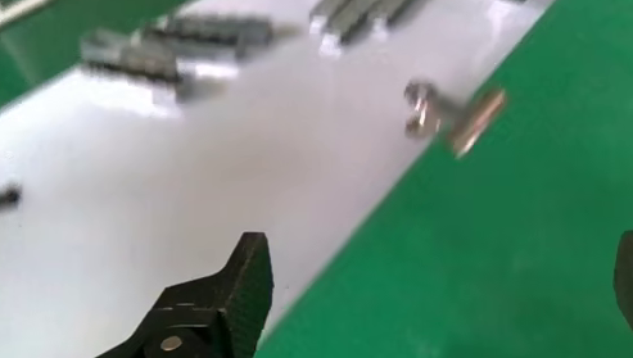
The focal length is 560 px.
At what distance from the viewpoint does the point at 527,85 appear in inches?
15.19

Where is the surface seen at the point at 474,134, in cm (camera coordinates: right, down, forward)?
(10.5, -3.0, 36.3)

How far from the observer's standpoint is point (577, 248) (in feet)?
0.947

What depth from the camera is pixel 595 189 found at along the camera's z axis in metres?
0.313

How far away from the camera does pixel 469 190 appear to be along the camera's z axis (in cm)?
33.1

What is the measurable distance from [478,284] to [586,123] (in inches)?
5.71

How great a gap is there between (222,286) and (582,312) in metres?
0.207

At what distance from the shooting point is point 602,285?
27.1 centimetres

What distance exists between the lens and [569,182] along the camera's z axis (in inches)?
12.59

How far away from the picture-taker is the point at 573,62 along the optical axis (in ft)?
1.291

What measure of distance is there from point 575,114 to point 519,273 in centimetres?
13.5

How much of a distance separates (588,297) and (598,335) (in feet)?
0.073

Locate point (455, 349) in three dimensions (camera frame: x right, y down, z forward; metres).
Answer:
(0.068, 0.084, 0.265)

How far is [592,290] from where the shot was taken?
0.270 meters

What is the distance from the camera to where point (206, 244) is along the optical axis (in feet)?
1.273

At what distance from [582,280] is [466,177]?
9.6 cm

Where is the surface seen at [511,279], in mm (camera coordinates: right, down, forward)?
(104, 53, 284)
